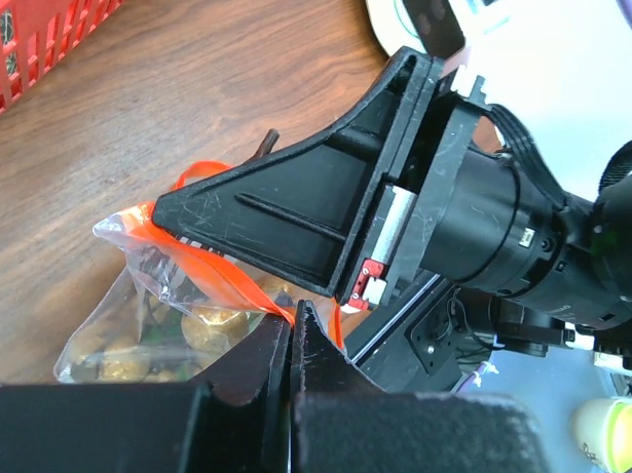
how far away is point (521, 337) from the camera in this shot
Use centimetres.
41.1 centimetres, roughly.

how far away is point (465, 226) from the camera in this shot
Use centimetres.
15.4 centimetres, roughly.

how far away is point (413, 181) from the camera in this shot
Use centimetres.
15.4 centimetres, roughly.

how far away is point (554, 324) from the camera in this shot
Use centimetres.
39.3 centimetres, roughly.

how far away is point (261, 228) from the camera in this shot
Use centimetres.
16.4 centimetres, roughly.

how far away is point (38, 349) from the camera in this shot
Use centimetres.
28.3 centimetres, roughly.

